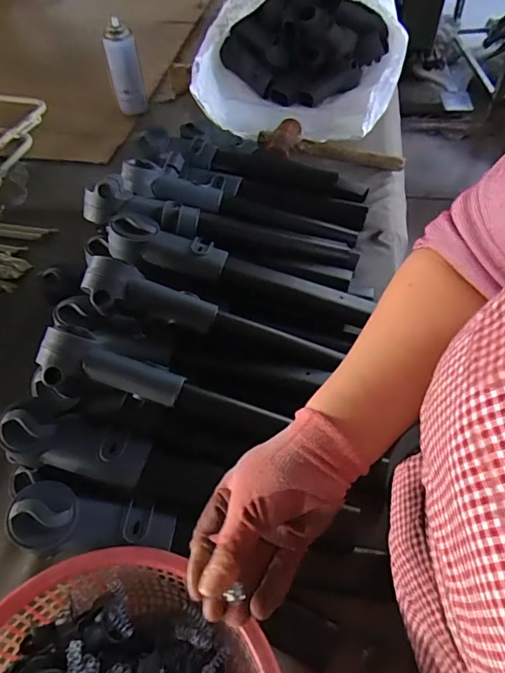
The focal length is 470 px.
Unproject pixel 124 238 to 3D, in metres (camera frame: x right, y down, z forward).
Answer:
(-0.168, -0.129, 0.619)

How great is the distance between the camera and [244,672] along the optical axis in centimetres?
45.5

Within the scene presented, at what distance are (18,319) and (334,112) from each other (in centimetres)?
77.2

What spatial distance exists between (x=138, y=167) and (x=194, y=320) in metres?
0.314

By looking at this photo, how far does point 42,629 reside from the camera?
17.87 inches

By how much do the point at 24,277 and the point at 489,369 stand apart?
0.786 meters

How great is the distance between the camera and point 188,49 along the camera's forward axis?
1.371 metres

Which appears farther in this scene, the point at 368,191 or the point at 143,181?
the point at 368,191

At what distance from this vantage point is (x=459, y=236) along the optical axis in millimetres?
337

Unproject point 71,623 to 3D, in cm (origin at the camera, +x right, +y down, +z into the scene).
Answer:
(-17.4, 27.6, 45.2)

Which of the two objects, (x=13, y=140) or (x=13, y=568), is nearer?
(x=13, y=568)

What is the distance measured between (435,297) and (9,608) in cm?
45.3

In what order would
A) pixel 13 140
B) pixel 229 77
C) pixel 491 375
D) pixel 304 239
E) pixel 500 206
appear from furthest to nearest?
pixel 229 77 → pixel 13 140 → pixel 304 239 → pixel 500 206 → pixel 491 375

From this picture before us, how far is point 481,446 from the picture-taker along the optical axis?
20.6 centimetres

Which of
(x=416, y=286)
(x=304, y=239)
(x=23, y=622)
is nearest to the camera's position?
(x=416, y=286)

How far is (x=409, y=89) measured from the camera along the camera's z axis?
2.404m

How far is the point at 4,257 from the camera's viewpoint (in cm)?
79.4

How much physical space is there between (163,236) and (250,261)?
12.5cm

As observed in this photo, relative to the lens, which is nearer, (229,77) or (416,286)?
(416,286)

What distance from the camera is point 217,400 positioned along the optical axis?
0.517 metres

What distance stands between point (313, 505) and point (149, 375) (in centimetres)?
25.7

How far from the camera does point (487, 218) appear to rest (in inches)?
12.33

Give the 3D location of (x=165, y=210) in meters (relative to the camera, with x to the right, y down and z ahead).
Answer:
(-0.124, -0.181, 0.674)
